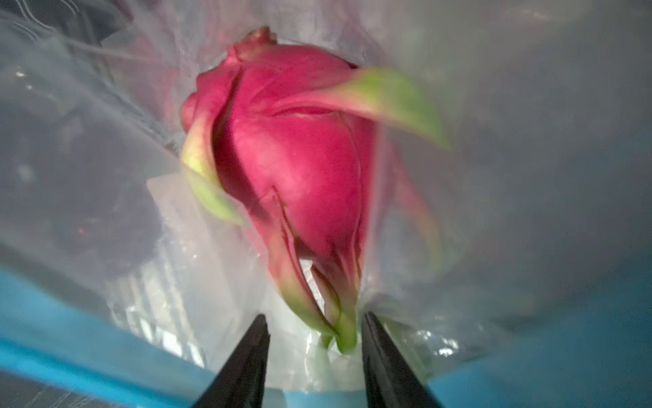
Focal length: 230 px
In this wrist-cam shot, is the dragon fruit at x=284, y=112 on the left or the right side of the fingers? left
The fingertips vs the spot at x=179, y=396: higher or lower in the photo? higher
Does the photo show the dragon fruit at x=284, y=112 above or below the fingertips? above
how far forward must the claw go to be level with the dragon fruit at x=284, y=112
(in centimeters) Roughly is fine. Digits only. 2
